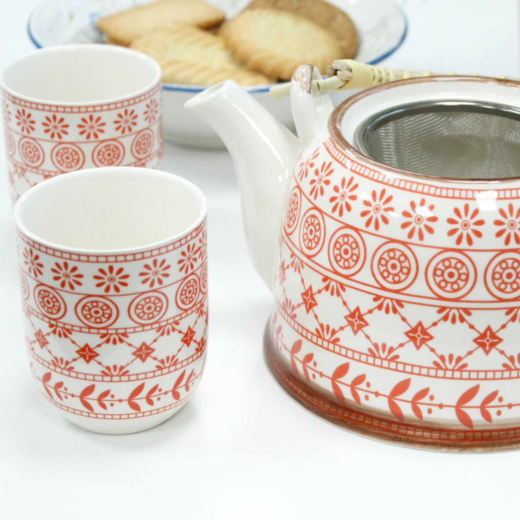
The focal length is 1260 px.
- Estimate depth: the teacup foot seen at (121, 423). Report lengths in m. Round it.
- 0.46 metres
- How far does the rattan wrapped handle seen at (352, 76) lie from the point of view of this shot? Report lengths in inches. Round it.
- 20 inches
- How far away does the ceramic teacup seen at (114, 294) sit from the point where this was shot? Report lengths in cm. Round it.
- 43 centimetres
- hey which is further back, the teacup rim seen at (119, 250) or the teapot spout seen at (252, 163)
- The teapot spout
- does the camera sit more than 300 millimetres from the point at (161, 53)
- Yes
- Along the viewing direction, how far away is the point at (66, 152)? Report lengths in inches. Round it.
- 21 inches
